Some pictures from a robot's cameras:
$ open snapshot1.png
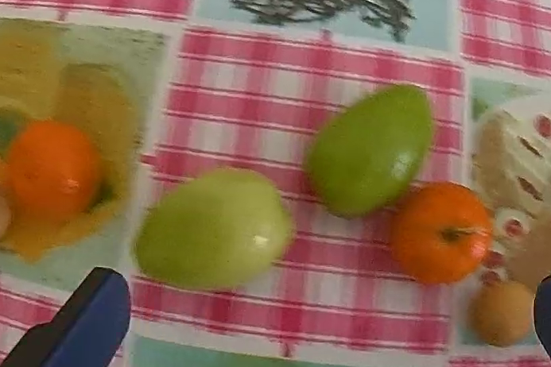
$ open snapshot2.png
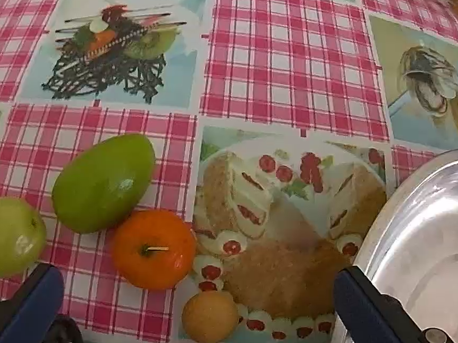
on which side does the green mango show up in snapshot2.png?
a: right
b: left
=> b
